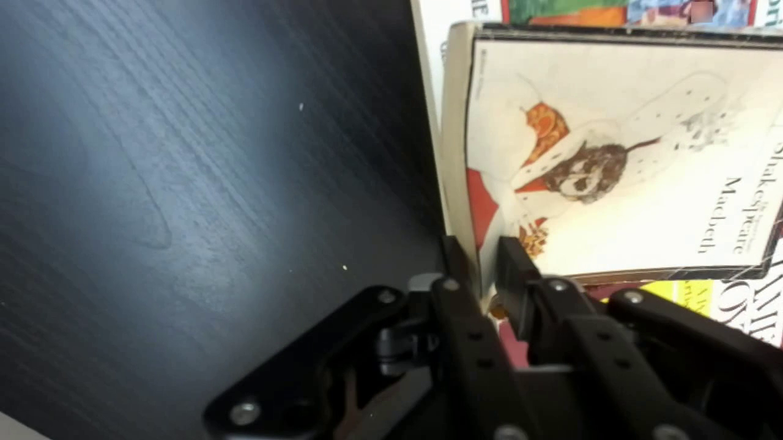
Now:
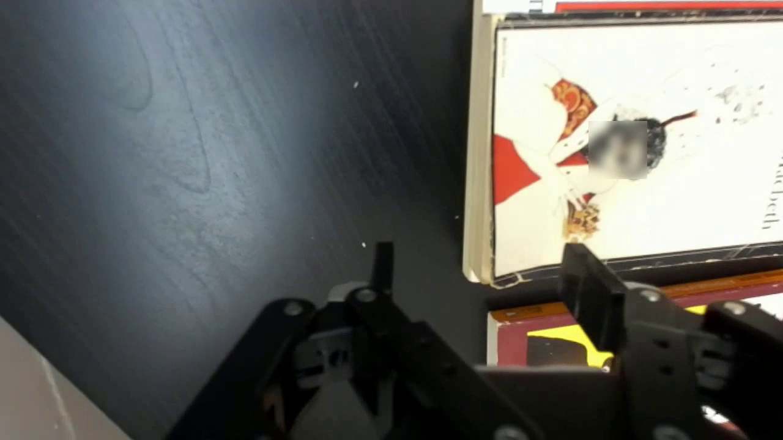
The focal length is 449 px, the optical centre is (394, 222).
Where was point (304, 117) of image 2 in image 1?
[254, 150]
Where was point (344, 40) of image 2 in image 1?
[278, 62]
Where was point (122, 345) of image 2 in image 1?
[120, 411]
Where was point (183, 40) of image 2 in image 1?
[106, 96]
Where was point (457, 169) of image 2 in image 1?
[427, 173]
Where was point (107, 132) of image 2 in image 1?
[50, 206]
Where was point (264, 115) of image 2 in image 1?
[211, 157]
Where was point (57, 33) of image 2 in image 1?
out of view
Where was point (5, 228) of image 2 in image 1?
out of view
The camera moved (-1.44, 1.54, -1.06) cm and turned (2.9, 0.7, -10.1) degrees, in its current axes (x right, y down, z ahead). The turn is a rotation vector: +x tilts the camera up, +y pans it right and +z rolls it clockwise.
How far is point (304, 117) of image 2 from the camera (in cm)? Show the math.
In image 1: (254, 150)
Lens distortion: small
Corrected for the turn = (254, 150) rotated by (-2.9, -0.7, 10.1) degrees = (262, 149)
Parallax in x = 262 - 304 = -42 px
Pixels from centre = 262 - 394 = -132 px
Depth = (focal length * move right - pixels from centre * move ahead) / parallax = (449 * (-1.44) - (-132) * (-1.06)) / (-42) = (-646.56 - 139.92) / (-42) = -786.48 / (-42) = 18.7 cm
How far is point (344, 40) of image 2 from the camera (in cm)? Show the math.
In image 1: (278, 62)
Lens distortion: small
Corrected for the turn = (278, 62) rotated by (-2.9, -0.7, 10.1) degrees = (302, 69)
Parallax in x = 302 - 344 = -42 px
Pixels from centre = 302 - 394 = -92 px
Depth = (focal length * move right - pixels from centre * move ahead) / parallax = (449 * (-1.44) - (-92) * (-1.06)) / (-42) = (-646.56 - 97.52) / (-42) = -744.08 / (-42) = 17.7 cm
